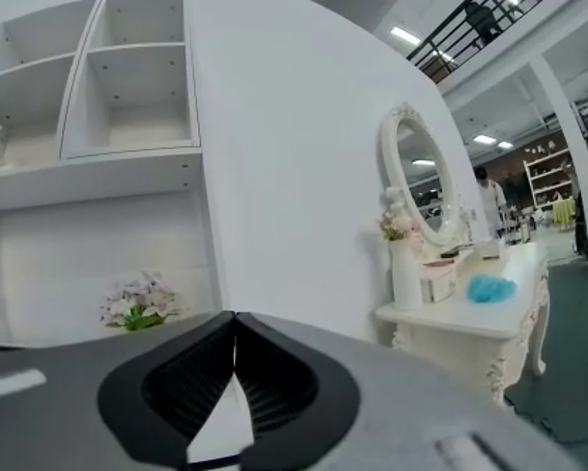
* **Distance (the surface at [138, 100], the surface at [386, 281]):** 108.6 centimetres
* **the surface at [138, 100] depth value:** 45.9 centimetres
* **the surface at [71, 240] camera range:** 38.8 centimetres
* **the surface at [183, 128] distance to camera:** 55.1 centimetres
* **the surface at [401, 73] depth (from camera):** 120.1 centimetres
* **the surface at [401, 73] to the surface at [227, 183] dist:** 145.7 centimetres
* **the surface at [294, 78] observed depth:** 76.8 centimetres
